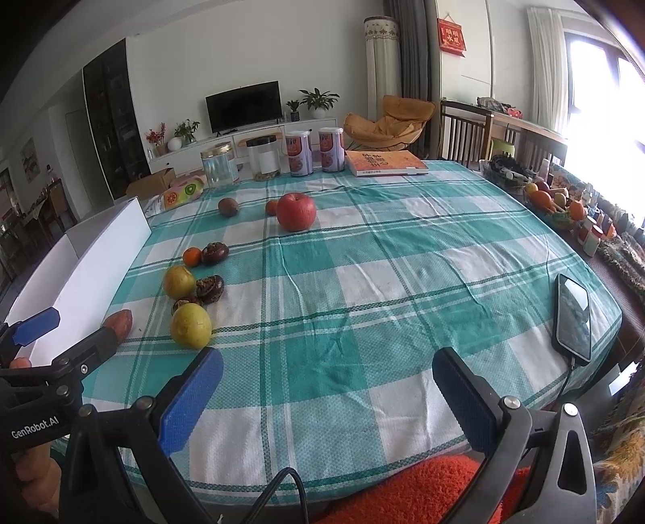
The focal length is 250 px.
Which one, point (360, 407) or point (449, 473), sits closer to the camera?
point (449, 473)

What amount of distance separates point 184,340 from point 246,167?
538 millimetres

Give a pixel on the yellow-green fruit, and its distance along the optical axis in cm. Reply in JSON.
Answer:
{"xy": [190, 325], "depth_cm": 22.8}

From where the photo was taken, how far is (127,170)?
2257 millimetres

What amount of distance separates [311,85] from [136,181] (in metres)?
2.344

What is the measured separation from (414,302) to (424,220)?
0.678 feet

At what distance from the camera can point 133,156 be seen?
7.156ft

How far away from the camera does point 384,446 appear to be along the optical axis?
0.168 meters

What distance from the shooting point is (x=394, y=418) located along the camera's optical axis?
0.611 feet

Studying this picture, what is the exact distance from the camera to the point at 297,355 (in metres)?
0.242

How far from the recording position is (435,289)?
0.295 m

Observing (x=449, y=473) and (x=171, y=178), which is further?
(x=171, y=178)

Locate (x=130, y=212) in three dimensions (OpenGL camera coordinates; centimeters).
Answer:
(-41.4, 13.7, -39.0)

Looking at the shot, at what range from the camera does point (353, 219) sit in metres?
0.430

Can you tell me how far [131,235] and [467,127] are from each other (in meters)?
2.353

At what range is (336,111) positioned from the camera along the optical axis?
2.479 m

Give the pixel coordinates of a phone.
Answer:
(573, 319)

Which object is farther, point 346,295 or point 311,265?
point 311,265

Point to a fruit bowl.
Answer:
[552, 204]

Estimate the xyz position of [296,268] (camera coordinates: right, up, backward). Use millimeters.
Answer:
(-42, 13, -345)
